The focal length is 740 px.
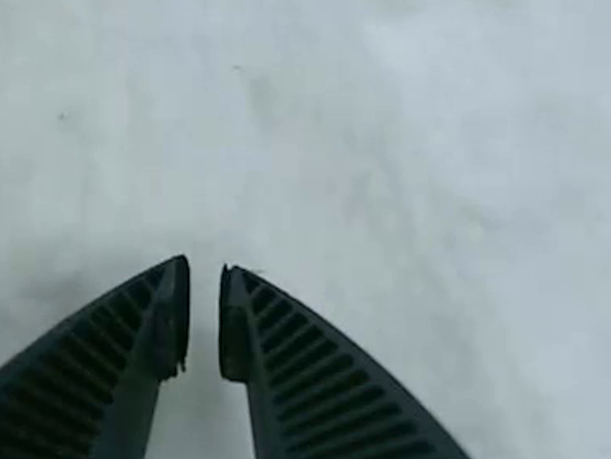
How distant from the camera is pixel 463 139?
0.187m

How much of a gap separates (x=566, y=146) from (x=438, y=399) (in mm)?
69

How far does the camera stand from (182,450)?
173mm

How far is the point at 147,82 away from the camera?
0.572 feet

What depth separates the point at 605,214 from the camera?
0.625 feet

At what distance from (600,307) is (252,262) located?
0.083 meters

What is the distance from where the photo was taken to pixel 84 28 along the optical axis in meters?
0.171

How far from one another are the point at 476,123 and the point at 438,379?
2.44 inches

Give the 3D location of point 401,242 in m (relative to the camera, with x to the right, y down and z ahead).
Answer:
(0.023, 0.003, 0.182)

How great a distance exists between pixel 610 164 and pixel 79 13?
0.134 m

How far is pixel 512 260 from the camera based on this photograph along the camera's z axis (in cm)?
18.7

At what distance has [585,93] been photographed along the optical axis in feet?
0.628

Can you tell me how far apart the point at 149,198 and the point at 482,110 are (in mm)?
84

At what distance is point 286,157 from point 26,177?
62 mm

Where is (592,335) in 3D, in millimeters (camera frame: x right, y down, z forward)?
(67, 24, 189)

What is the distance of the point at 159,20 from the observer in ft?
0.571

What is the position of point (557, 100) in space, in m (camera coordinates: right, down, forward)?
(0.061, -0.032, 0.190)

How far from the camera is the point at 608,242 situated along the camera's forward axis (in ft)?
0.623
